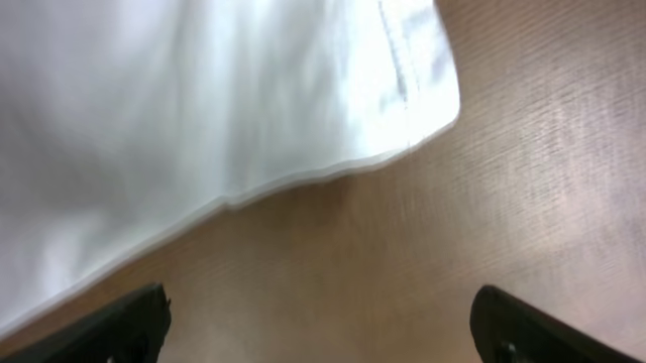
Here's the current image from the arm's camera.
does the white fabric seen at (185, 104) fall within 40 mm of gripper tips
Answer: nope
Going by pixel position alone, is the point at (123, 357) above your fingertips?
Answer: nope
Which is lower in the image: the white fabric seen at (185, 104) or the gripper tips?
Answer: the gripper tips
